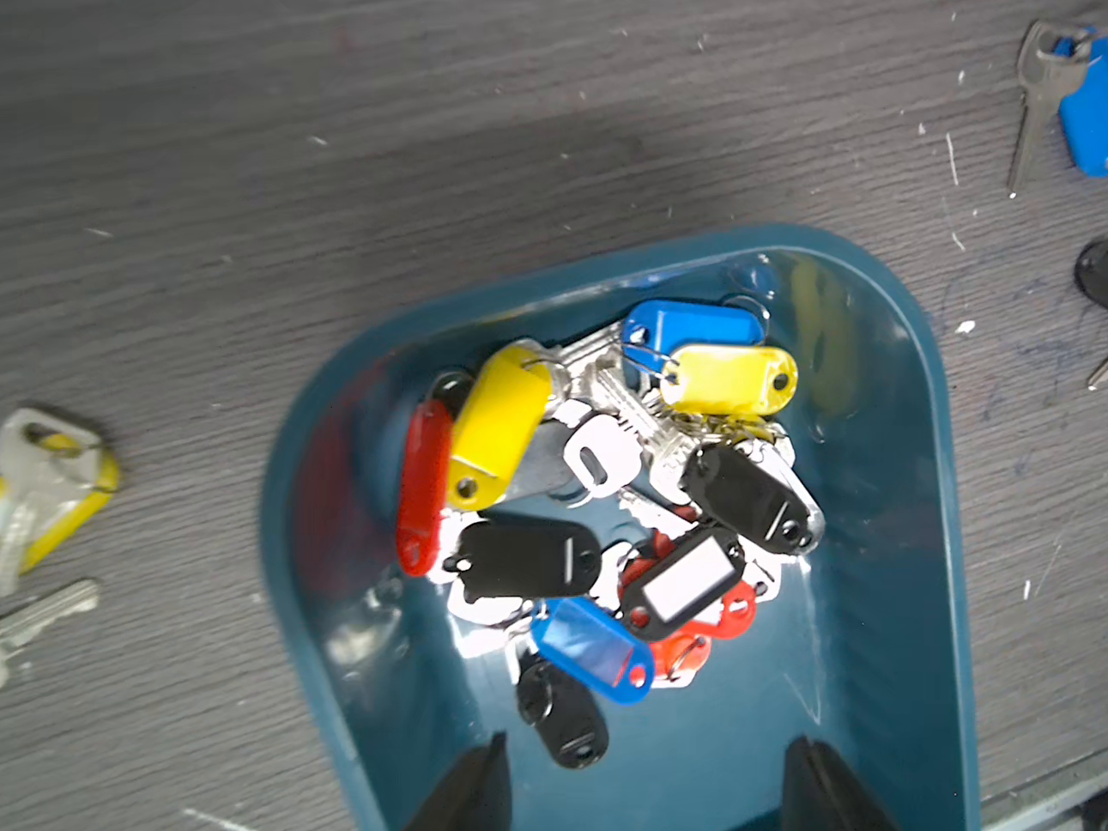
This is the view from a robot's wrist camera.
Can you estimate how wide the yellow-tagged key at pixel [716, 378] actually is in cm? Reply in plain English.
Answer: Somewhere near 2.1 centimetres.
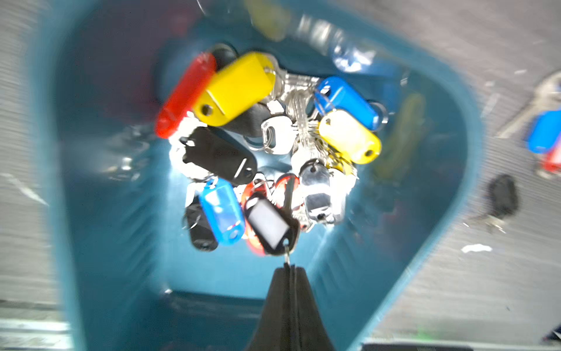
Can you estimate how wide the red tag at pixel [195, 79] actually is in cm? Reply in plain English.
Answer: Somewhere near 1.3 centimetres.
